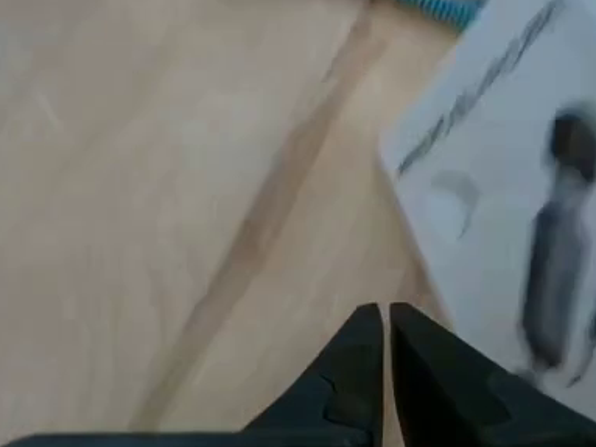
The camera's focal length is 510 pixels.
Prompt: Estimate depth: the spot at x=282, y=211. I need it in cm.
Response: That's 14.3 centimetres.

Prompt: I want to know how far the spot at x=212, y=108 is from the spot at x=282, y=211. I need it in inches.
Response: I'd say 1.4 inches.

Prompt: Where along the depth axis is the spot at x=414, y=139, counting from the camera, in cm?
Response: Roughly 14.3 centimetres from the viewpoint.

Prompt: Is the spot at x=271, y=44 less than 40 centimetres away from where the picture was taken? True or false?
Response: True.

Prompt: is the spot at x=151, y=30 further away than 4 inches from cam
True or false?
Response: True.

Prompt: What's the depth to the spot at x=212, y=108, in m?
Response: Somewhere near 0.149 metres.

